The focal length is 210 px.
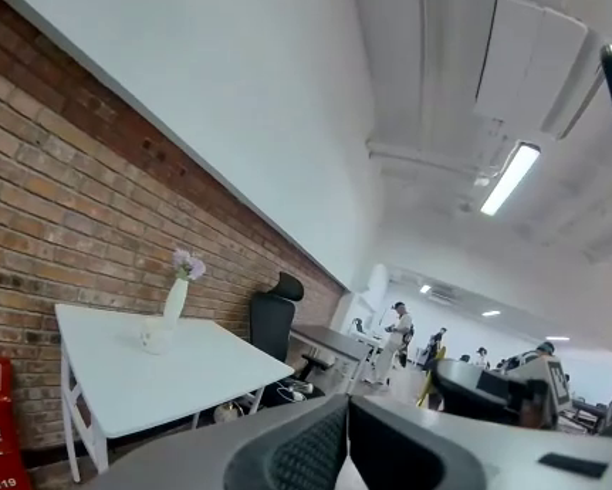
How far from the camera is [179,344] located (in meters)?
0.742

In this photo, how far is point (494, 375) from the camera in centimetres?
12.4

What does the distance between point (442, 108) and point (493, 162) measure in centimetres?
73.2

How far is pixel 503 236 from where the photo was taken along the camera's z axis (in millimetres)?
2827

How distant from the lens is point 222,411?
992mm

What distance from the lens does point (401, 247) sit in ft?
11.557

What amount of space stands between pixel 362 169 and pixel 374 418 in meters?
2.553

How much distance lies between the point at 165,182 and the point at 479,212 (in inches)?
143.10

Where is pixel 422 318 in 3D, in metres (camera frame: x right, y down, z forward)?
(2.617, 1.621, 4.174)

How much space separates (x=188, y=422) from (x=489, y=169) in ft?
10.628

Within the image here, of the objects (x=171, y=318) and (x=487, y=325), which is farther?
(x=487, y=325)

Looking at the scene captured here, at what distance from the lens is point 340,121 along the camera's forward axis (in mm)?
1655

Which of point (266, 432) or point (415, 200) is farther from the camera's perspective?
point (415, 200)

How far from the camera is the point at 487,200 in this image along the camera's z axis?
206.5 centimetres

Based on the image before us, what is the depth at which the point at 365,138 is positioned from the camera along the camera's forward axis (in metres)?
2.197

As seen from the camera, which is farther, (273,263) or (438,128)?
(438,128)

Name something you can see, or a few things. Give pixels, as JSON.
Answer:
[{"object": "small clear cup", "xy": [154, 335]}]

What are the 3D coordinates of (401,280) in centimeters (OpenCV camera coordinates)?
(214.7, 76.4, 450.1)
